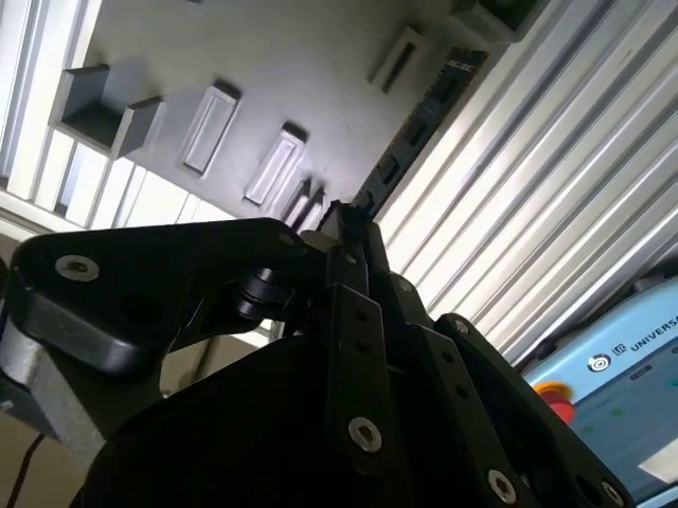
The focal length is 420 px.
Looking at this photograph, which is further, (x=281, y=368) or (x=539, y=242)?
(x=539, y=242)

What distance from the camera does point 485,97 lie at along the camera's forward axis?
26.1 centimetres

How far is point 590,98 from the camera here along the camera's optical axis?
261mm

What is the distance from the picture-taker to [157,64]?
0.244 meters

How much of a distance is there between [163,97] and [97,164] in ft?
0.234

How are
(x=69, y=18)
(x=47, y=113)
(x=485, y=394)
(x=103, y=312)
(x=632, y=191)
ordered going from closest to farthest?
(x=103, y=312)
(x=485, y=394)
(x=69, y=18)
(x=47, y=113)
(x=632, y=191)

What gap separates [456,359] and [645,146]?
0.272 metres

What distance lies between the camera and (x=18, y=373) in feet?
0.241

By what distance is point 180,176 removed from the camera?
0.901 feet

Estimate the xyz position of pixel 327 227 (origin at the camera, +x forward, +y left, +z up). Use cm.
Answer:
(15.4, 0.4, 1.0)

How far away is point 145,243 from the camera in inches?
3.31

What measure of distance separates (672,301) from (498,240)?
0.127m

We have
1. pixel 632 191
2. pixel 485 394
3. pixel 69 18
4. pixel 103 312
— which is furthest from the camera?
pixel 632 191

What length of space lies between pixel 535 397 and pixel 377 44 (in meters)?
0.211

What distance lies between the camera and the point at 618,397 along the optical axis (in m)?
0.343

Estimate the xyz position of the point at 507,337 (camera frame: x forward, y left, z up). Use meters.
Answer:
(0.350, -0.143, -0.070)

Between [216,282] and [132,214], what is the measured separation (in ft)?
0.786

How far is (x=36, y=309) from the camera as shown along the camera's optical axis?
2.57 inches

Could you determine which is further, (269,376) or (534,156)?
(534,156)

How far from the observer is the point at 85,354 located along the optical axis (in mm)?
66

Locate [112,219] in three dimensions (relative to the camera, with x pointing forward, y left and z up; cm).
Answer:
(30.0, 16.2, 2.4)

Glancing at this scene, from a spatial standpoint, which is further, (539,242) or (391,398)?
(539,242)

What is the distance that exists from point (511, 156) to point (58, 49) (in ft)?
0.950
